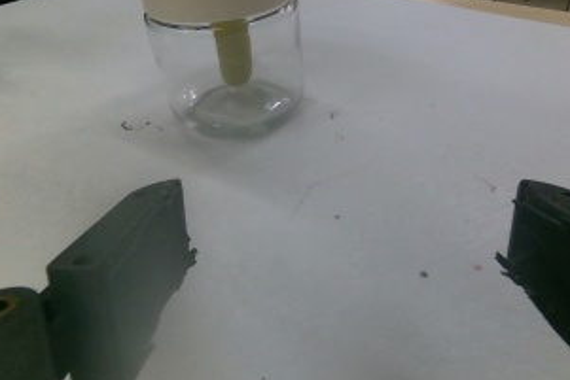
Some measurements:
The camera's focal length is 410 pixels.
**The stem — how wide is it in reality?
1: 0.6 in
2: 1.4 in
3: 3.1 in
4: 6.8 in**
1

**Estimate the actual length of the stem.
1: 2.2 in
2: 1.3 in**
2

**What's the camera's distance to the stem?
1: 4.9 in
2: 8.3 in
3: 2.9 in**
2

